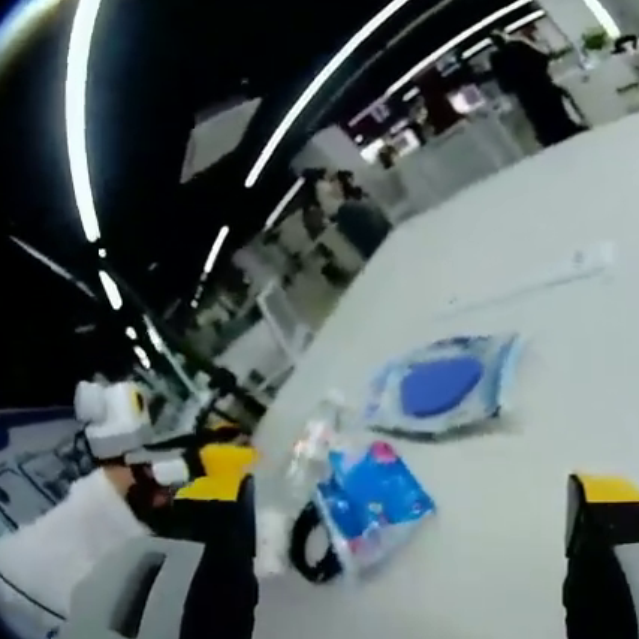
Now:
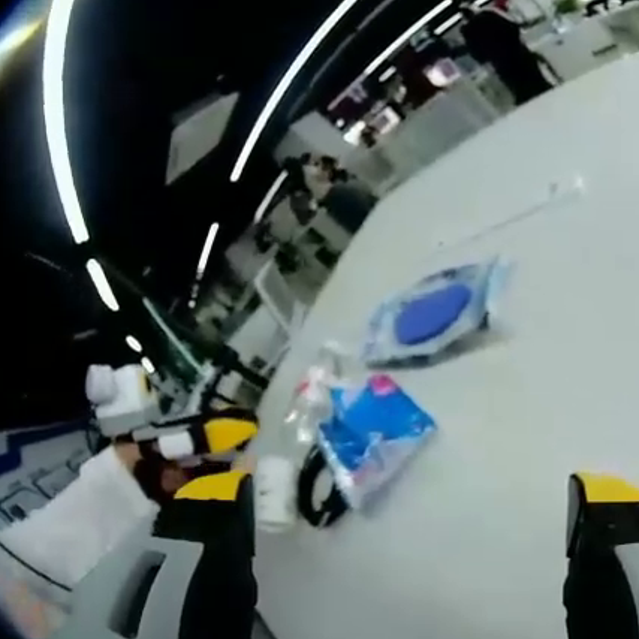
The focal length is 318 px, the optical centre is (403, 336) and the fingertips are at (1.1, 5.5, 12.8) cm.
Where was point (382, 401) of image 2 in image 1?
[383, 471]
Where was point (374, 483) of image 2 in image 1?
[371, 558]
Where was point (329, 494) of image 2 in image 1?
[325, 555]
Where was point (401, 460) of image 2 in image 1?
[399, 542]
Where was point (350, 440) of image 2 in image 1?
[348, 506]
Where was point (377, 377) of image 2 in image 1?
[379, 444]
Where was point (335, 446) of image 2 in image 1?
[332, 509]
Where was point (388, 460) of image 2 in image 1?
[386, 539]
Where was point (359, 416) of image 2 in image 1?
[358, 484]
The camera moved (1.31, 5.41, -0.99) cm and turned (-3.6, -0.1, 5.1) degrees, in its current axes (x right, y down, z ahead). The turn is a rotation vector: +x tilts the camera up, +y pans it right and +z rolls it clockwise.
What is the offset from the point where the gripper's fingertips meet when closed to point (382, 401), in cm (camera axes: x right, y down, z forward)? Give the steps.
Same point in image 1: (383, 471)
Lens distortion: too large to triangulate
Estimated depth ≈ 33.2 cm
Right of the camera ≈ -2.2 cm
Down from the camera ≈ 7.0 cm
Offset = (right, down, depth) − fingertips = (-2.2, 7.0, 33.2) − (1.1, 5.5, 12.8) = (-3.3, 1.5, 20.4) cm
Would the fingertips close on that exact spot? no
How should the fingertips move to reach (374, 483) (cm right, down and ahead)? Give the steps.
Same point in image 1: (371, 558)
Lens distortion: too large to triangulate
Estimated depth ≈ 25.0 cm
Right of the camera ≈ -2.4 cm
Down from the camera ≈ 12.6 cm
Offset = (right, down, depth) − fingertips = (-2.4, 12.6, 25.0) − (1.1, 5.5, 12.8) = (-3.5, 7.1, 12.2) cm
Would the fingertips close on that exact spot? no
